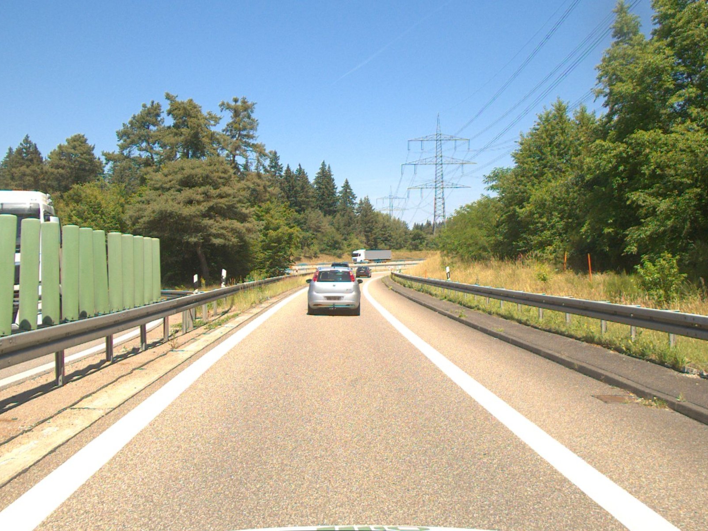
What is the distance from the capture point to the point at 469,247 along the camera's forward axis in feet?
185

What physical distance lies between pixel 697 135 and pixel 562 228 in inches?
611

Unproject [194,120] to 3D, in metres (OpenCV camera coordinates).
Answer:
(-12.51, -10.80, 55.46)

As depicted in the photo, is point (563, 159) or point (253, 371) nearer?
point (253, 371)

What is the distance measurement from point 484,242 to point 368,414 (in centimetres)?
4642

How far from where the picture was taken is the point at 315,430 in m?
6.69

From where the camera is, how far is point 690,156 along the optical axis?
23.9 m

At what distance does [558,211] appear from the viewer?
1650 inches

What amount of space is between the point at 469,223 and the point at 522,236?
49.9ft

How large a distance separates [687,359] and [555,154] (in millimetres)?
35904

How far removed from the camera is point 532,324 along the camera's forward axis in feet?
55.5

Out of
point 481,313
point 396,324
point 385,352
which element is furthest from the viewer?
point 481,313

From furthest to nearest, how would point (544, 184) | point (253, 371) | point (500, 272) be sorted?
point (544, 184) → point (500, 272) → point (253, 371)

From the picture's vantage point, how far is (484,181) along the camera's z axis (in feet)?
159

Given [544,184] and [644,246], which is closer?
[644,246]

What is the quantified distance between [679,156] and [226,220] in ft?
104

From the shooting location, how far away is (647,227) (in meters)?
26.2

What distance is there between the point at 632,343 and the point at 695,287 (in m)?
9.05

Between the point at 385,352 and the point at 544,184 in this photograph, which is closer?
the point at 385,352

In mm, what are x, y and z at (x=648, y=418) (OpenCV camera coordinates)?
(3010, 1492, 7395)

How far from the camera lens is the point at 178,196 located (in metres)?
47.1

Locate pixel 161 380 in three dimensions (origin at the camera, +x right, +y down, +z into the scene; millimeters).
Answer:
(-2500, 1425, 9237)

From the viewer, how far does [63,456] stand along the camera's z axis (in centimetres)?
555
